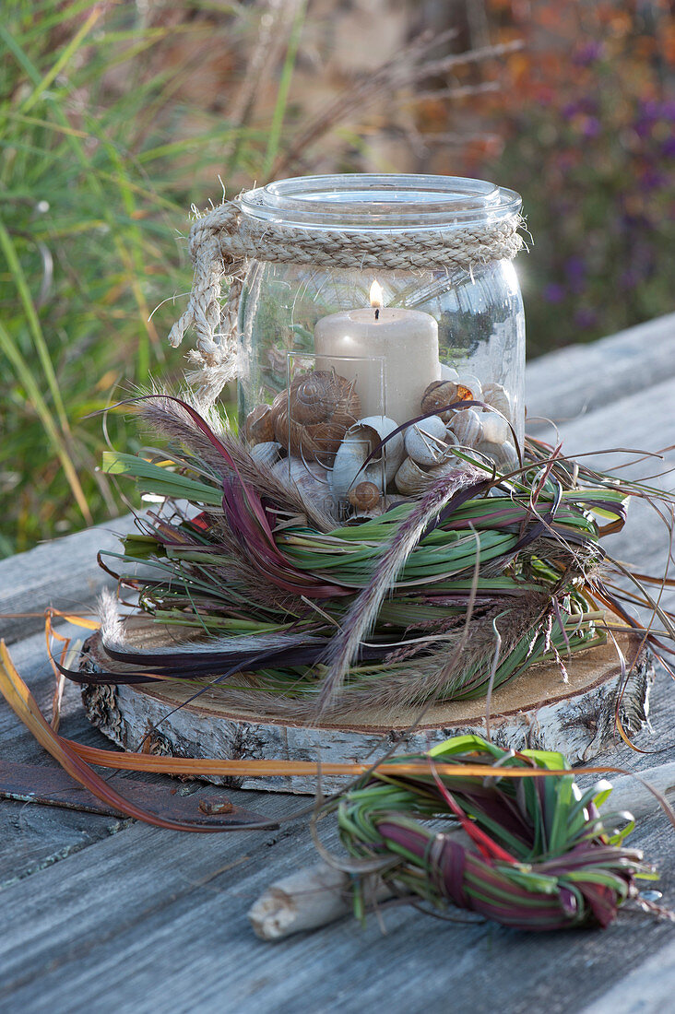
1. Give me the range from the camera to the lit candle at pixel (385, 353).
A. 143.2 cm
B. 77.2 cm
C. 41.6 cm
B. 77.2 cm
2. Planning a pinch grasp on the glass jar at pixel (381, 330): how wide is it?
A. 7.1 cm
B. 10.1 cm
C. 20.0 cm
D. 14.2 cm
D. 14.2 cm
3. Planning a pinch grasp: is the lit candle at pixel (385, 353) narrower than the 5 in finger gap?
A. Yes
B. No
A. Yes
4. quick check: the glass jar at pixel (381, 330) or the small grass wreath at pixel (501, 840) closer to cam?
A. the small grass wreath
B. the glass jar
A. the small grass wreath
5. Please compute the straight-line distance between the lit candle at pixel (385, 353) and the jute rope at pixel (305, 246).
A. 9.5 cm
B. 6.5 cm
B. 6.5 cm
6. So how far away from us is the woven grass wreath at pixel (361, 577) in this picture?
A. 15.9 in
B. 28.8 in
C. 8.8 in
B. 28.8 in
